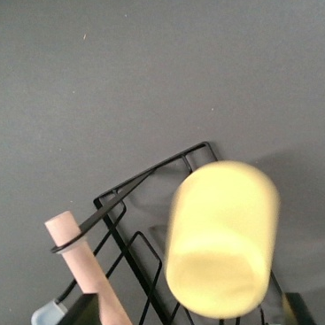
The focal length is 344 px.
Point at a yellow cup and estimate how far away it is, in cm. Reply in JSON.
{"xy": [222, 239], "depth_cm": 17.6}
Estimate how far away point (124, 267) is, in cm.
37.1
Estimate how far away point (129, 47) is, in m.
0.32
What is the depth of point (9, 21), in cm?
32.0
